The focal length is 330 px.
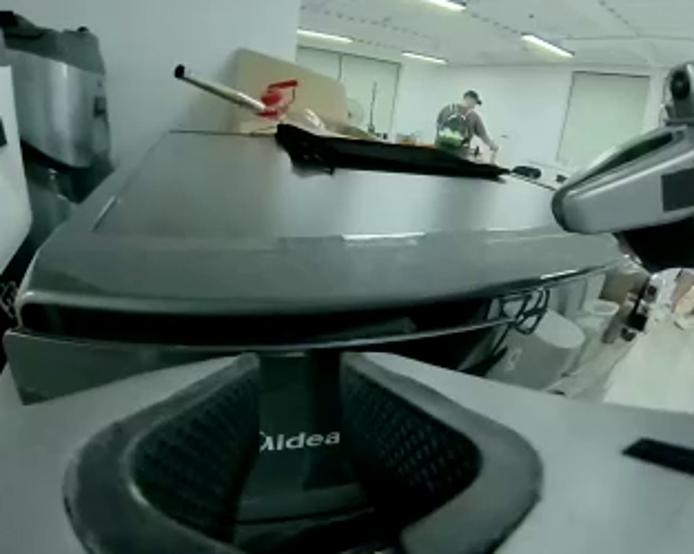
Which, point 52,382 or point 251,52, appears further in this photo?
point 251,52

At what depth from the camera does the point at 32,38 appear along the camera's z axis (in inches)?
18.37

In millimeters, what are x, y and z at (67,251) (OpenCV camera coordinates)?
(-122, -5, 118)

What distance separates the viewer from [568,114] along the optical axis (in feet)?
14.328

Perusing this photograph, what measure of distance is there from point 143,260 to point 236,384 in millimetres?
70

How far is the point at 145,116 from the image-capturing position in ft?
3.601

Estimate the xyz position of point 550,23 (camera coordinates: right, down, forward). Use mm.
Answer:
(2690, -2935, 3130)

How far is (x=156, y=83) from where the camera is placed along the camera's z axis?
1048mm

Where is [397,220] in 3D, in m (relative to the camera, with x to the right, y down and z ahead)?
(0.037, -0.039, 0.236)

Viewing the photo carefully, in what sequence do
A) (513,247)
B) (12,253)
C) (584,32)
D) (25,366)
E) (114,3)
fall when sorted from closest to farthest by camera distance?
(25,366), (513,247), (12,253), (114,3), (584,32)

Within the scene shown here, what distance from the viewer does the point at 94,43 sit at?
67.1cm

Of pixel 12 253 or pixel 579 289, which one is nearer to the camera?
pixel 579 289

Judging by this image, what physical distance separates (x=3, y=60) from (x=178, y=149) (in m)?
0.350

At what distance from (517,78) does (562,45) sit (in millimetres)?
875

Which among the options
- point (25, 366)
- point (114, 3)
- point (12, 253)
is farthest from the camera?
point (114, 3)

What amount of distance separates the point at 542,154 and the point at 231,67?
16.679ft

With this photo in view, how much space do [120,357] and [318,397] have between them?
0.079 meters

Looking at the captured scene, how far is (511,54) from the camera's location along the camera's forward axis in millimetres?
4333

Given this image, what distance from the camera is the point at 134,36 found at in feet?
2.971

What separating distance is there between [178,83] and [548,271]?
1.435 m

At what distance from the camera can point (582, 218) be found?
0.545 feet

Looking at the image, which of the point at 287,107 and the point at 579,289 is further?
the point at 287,107

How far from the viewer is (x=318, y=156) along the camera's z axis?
404mm
